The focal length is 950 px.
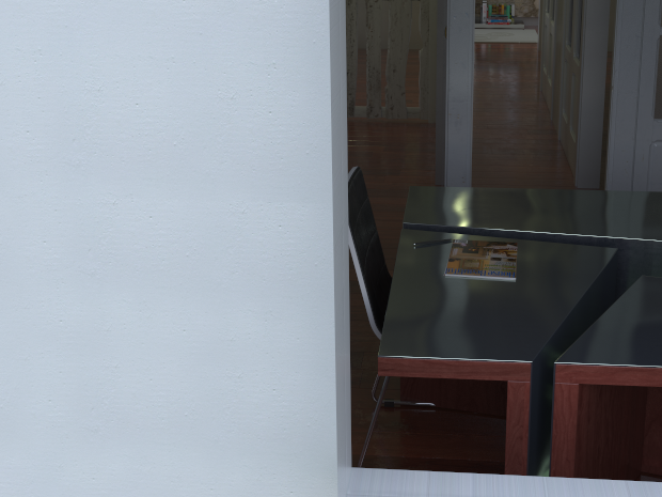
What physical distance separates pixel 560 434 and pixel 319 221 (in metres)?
1.07

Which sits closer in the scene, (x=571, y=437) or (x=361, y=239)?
(x=571, y=437)

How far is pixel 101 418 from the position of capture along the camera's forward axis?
204 cm

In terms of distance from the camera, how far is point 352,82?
751 centimetres

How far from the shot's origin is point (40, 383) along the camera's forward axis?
203cm

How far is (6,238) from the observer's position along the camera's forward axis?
192 cm

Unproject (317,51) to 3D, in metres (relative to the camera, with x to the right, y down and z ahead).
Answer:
(-0.02, -0.36, 1.70)

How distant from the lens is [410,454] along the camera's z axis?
3.25 m

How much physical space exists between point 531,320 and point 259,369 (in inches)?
39.4

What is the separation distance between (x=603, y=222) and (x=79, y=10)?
7.29 feet

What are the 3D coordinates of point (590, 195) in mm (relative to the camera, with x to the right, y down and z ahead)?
(1023, -207, 3673)

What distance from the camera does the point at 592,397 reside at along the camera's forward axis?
8.40 feet

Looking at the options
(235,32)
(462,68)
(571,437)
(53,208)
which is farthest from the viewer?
(462,68)

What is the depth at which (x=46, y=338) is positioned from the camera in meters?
1.99

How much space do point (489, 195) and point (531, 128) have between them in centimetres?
377

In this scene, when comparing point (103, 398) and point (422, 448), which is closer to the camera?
point (103, 398)

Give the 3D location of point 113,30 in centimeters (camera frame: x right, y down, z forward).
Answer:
(-40, -40, 173)

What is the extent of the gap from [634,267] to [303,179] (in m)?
1.85

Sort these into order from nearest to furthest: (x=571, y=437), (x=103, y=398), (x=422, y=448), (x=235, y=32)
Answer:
(x=235, y=32) → (x=103, y=398) → (x=571, y=437) → (x=422, y=448)

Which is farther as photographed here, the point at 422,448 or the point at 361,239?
the point at 422,448

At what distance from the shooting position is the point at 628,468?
298cm

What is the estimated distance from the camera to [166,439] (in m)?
2.04

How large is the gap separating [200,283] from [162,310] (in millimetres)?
99
